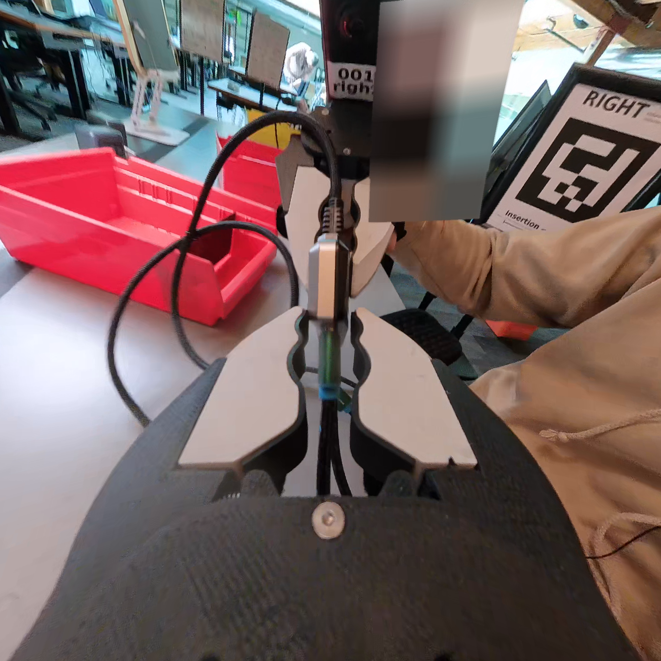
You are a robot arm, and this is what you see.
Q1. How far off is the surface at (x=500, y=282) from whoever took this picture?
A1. roughly 0.396 meters

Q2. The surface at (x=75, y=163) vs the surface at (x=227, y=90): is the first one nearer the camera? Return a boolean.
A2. true

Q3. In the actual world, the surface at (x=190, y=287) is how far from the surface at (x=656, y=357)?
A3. roughly 0.468 meters

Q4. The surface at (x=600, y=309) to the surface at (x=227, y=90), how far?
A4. roughly 2.891 meters

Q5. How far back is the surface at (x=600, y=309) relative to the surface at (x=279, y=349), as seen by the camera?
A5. roughly 0.241 meters

